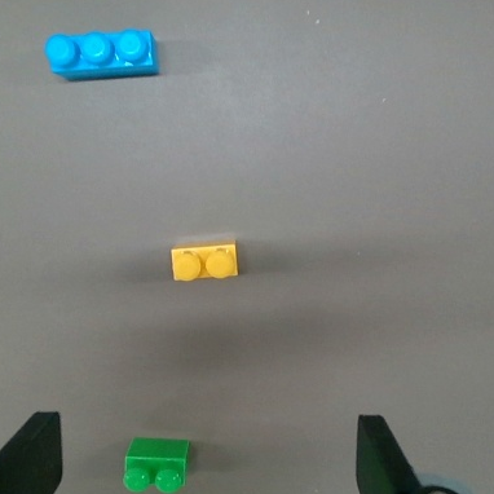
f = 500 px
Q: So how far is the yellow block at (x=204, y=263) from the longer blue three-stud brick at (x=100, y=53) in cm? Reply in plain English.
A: Roughly 21 cm in a straight line.
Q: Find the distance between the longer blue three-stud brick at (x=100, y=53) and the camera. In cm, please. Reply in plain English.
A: The camera is 44 cm from the longer blue three-stud brick at (x=100, y=53).
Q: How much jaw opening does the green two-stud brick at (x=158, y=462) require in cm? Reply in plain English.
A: That'd be about 6 cm.
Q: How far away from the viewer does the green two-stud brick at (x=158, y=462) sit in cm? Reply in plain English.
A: Its depth is about 51 cm.
